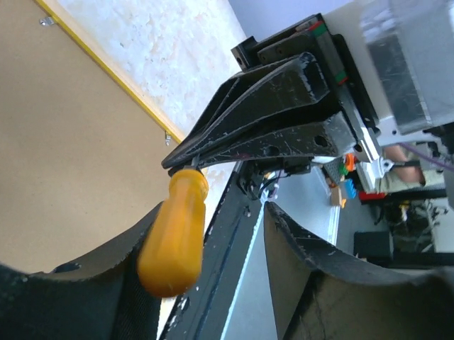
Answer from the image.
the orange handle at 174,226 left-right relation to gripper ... left
